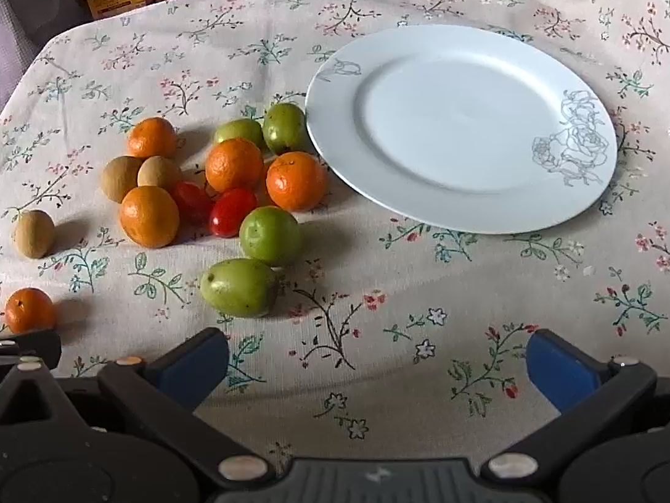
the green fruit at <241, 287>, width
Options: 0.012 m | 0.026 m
0.026 m
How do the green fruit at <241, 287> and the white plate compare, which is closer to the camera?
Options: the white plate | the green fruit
the green fruit
